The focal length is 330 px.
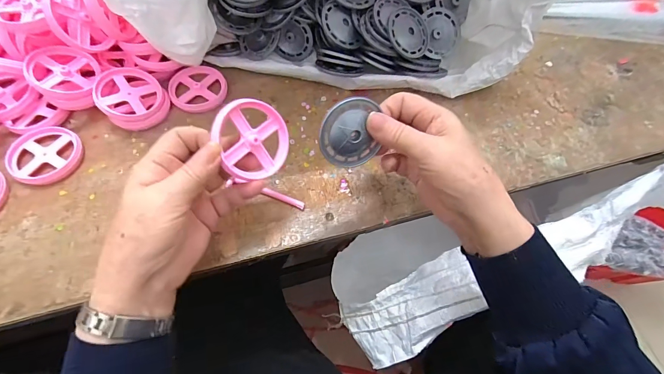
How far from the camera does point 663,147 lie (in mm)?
396

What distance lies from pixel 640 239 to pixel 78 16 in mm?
1228

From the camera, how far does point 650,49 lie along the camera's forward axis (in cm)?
48.6

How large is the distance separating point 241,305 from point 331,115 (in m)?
0.299

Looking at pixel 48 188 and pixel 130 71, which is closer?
pixel 48 188

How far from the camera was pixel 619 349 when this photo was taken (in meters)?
0.229

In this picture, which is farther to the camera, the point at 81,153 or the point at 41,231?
the point at 81,153

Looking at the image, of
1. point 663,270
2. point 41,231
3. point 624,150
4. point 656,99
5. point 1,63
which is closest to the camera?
point 41,231

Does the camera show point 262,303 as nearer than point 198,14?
No

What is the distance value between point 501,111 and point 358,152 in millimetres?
237

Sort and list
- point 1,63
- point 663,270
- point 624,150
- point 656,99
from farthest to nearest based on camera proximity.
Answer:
point 663,270, point 656,99, point 624,150, point 1,63

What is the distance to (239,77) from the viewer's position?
1.336 ft

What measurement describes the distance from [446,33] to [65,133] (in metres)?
0.442

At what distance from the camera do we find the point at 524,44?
1.227 ft

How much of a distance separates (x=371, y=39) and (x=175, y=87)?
0.235 metres

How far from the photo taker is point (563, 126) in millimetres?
407

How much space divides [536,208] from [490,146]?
475 millimetres

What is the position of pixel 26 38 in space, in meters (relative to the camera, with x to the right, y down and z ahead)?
(-0.311, -0.151, 0.339)

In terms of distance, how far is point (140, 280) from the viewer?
0.219m

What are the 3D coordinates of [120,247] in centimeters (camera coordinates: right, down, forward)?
(-13.6, 3.9, 21.5)

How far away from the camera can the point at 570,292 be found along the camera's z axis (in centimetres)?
24.7

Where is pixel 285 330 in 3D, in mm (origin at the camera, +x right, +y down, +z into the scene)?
(-62, 191, 444)

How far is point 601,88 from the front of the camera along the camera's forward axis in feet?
1.445
